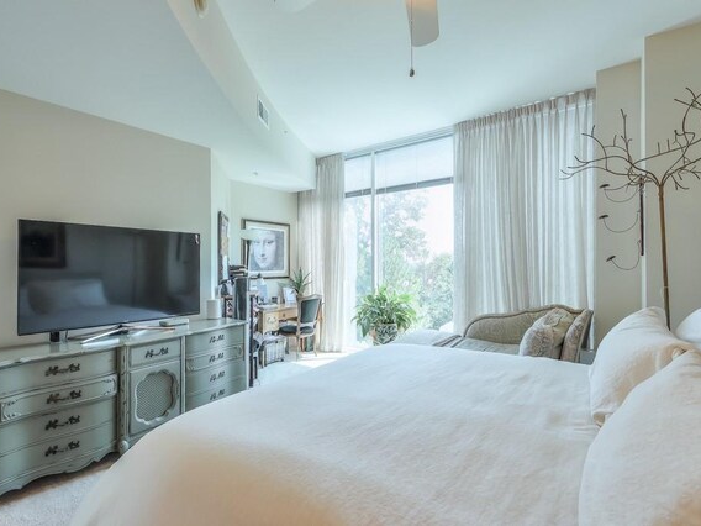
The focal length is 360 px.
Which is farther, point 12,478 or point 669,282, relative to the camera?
point 669,282

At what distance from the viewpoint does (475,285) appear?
3.77 meters

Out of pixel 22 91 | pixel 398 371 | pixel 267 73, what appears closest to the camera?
pixel 398 371

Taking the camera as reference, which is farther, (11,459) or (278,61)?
(278,61)

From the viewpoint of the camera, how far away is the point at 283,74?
302 cm

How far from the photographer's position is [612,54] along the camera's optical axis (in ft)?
8.81

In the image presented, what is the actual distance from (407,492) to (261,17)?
106 inches

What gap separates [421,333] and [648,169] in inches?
82.9

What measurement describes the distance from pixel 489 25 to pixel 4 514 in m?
4.04

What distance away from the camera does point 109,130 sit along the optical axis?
9.30 ft

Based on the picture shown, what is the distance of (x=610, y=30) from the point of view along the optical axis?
94.3 inches

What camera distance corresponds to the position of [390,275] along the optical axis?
15.8 feet

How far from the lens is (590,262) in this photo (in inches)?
125

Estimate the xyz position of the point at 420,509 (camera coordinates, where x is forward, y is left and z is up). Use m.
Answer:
(0.78, -0.15, -0.54)

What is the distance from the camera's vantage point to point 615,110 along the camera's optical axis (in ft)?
9.40

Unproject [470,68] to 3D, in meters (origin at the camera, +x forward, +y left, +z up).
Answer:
(2.86, -0.97, 1.57)

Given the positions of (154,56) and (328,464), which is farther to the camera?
(154,56)

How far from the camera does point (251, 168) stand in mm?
4229

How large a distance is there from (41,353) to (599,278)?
3.99 m

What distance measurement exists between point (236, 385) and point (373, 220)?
2729mm

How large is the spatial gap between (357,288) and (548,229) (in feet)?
8.53

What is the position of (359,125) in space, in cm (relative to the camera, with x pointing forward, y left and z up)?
(405, -11, 156)

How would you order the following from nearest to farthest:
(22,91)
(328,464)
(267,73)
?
1. (328,464)
2. (22,91)
3. (267,73)
